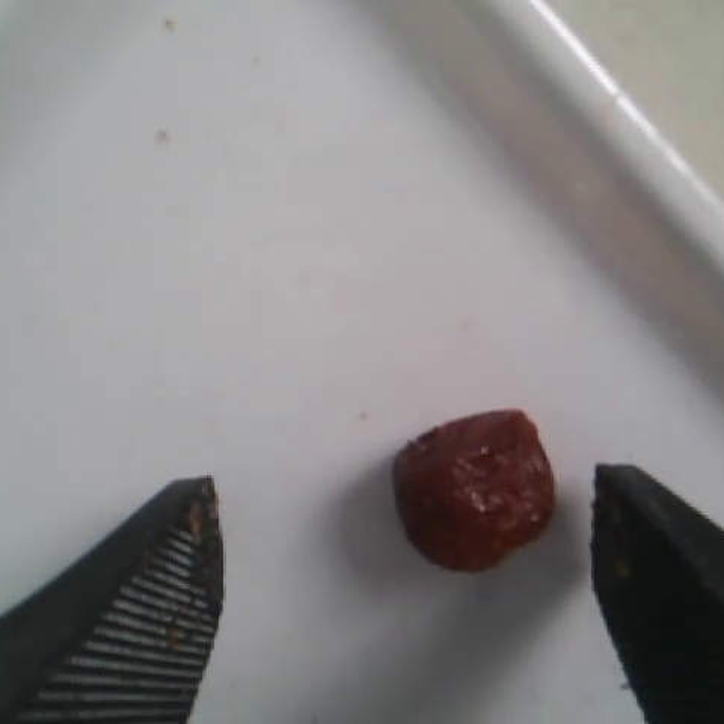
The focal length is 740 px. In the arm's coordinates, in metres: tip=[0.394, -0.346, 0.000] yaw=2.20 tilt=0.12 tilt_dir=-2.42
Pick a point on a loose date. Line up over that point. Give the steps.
Loose date: at (474, 489)
Spot straight below the gripper: (402, 526)
Gap right in the picture ≈ 0.011 m
Gap up in the picture ≈ 0.010 m
Picture right, in the arm's axes = (cos(yaw), sin(yaw)) = (cos(2.20), sin(2.20)) = (-0.589, 0.808)
Picture up, in the arm's axes = (-sin(yaw), cos(yaw)) = (-0.808, -0.589)
Move = gap right × picture right + gap up × picture up = 0.011 × (-0.589, 0.808) + 0.010 × (-0.808, -0.589) = (-0.015, 0.003) m
Goal = tip + move = (0.394, -0.346) + (-0.015, 0.003) = (0.379, -0.343) m
Length of the move = √((-0.015)² + 0.003²) = 0.015 m
Lined up already (within 0.02 m)? 0.015 < 0.02, so yes
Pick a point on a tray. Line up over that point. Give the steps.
Tray: at (637, 151)
Spot straight below the gripper: (402, 526)
Gap right in the picture ≈ 0.035 m
Gap up in the picture ≈ 0.059 m
Picture right, in the arm's axes = (cos(yaw), sin(yaw)) = (cos(2.20), sin(2.20)) = (-0.589, 0.808)
Picture up, in the arm's axes = (-sin(yaw), cos(yaw)) = (-0.808, -0.589)
Move = gap right × picture right + gap up × picture up = 0.035 × (-0.589, 0.808) + 0.059 × (-0.808, -0.589) = (-0.068, -0.006) m
Goal = tip + move = (0.394, -0.346) + (-0.068, -0.006) = (0.326, -0.352) m
Length of the move = √((-0.068)² + (-0.006)²) = 0.068 m
Lined up already (within 0.02 m)? 0.068 ≥ 0.02, so no
